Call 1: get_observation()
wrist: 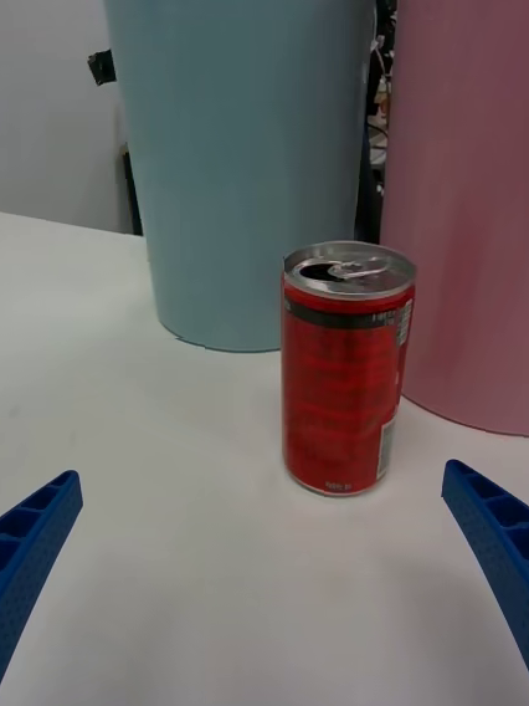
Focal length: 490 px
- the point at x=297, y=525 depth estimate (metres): 0.211
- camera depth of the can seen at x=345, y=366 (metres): 0.181
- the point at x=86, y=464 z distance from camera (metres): 0.244
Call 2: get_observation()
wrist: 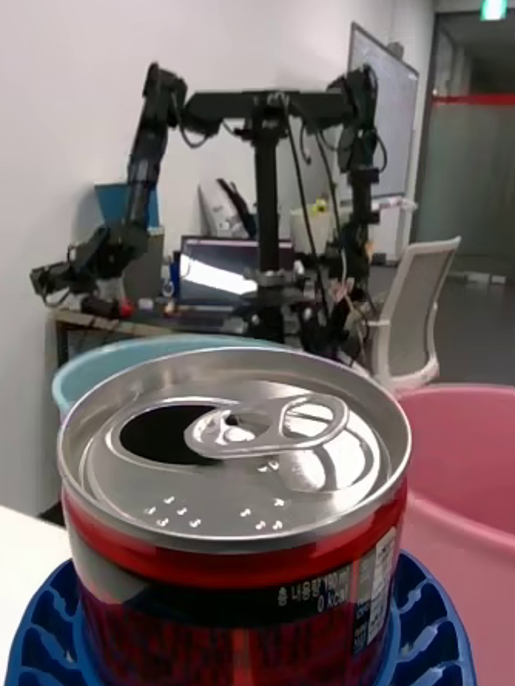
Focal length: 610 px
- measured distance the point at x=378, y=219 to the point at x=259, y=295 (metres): 0.238
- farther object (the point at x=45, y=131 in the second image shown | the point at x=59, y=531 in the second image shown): point at x=45, y=131 in the second image shown
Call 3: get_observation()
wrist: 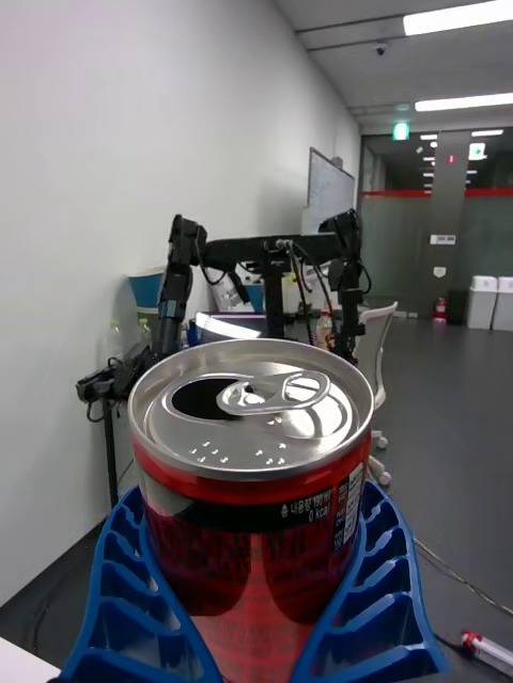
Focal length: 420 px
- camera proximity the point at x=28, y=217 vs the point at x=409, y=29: point at x=28, y=217
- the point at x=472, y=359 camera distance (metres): 4.447
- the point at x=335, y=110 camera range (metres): 4.573
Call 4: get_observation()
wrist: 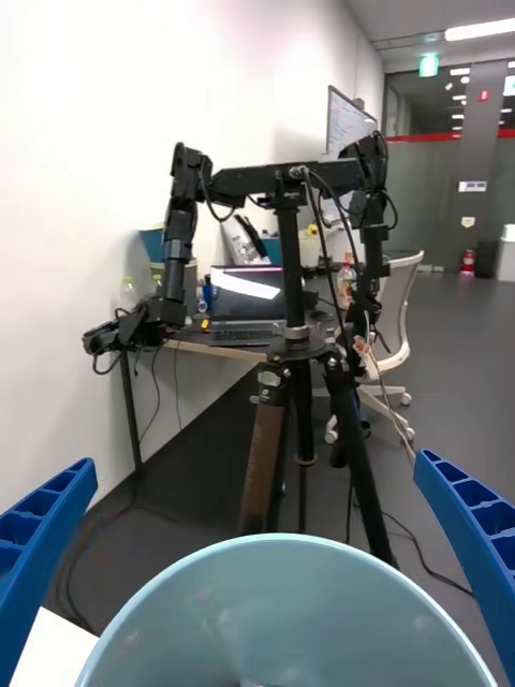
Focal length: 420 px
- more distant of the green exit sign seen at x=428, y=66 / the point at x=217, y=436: green exit sign seen at x=428, y=66
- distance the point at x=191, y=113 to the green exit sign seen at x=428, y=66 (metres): 4.854
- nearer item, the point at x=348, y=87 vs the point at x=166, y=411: point at x=166, y=411
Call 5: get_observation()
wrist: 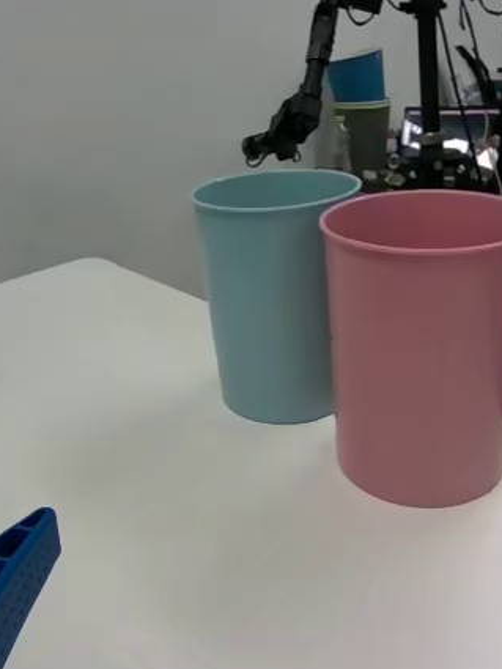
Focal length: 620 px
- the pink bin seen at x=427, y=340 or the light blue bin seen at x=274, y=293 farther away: light blue bin
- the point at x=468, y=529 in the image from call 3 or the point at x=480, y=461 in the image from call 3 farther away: point at x=480, y=461 in the image from call 3
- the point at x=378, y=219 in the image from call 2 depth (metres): 0.969
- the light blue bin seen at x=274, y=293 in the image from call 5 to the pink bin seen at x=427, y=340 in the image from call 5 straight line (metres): 0.173
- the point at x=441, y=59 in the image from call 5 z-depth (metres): 2.484
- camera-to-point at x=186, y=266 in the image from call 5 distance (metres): 2.005
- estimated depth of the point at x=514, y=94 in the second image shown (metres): 6.236
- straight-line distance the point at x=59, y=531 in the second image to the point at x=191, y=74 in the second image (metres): 2.180
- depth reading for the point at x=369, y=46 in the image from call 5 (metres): 2.249
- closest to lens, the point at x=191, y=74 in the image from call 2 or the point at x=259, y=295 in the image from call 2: point at x=259, y=295 in the image from call 2
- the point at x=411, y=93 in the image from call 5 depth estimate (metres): 2.486
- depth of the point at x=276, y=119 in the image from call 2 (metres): 0.833
